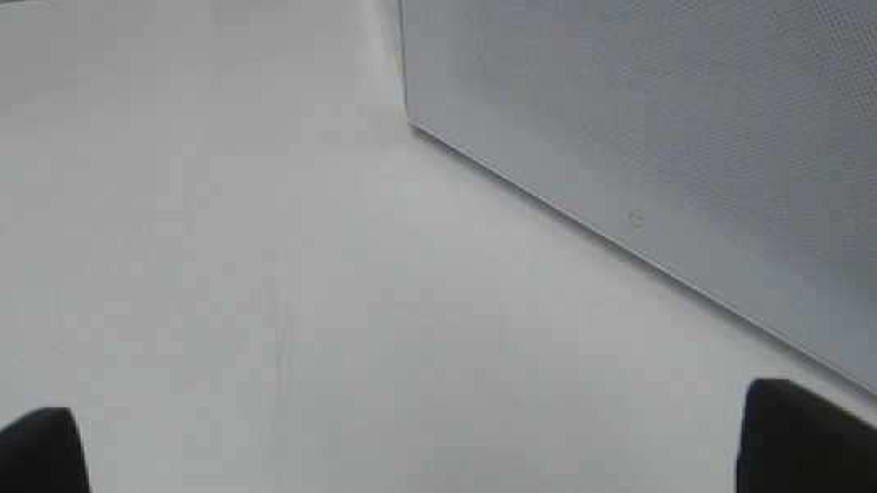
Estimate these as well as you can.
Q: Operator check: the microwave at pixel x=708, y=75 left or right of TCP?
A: Right.
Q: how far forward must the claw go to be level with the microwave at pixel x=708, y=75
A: 0.240 m.
